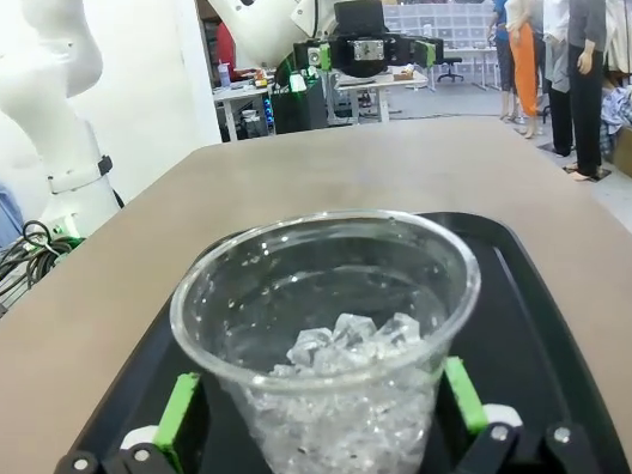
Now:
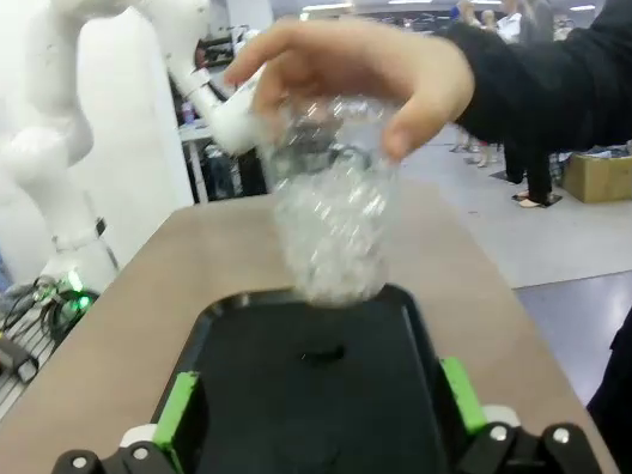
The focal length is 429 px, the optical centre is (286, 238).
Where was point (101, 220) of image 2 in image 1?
[105, 158]
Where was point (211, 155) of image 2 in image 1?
[248, 119]
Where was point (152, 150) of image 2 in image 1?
[181, 102]
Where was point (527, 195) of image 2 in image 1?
[575, 168]
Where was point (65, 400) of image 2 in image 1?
[11, 367]
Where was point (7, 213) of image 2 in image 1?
[29, 174]
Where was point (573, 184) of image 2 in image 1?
[623, 159]
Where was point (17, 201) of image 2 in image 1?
[39, 161]
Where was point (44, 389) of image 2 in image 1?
out of view
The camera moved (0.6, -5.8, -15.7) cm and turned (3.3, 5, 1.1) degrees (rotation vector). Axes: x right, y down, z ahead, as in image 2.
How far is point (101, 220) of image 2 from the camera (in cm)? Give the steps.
Match in image 1: (105, 158)
Lens distortion: too large to triangulate
Estimated depth ~ 84.5 cm
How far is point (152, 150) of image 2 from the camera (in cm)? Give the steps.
Match in image 1: (181, 102)
Lens distortion: too large to triangulate
Estimated depth ~ 175.0 cm
